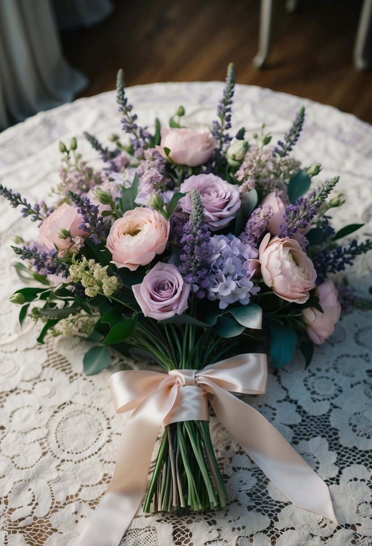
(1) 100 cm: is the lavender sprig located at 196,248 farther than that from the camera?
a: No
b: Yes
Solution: a: No
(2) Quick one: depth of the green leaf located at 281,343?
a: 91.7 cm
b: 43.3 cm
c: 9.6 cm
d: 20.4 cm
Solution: a: 91.7 cm
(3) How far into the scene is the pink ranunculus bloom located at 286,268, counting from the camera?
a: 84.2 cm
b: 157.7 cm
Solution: a: 84.2 cm
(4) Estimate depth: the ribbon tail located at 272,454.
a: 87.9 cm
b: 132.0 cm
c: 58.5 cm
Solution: a: 87.9 cm
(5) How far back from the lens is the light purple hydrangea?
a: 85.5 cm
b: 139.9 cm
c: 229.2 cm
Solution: a: 85.5 cm
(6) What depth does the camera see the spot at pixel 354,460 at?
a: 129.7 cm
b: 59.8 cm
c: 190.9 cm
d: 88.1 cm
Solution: d: 88.1 cm
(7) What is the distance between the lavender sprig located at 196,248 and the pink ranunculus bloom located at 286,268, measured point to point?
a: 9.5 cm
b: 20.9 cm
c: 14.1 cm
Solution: a: 9.5 cm
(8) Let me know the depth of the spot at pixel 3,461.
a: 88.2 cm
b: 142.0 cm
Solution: a: 88.2 cm
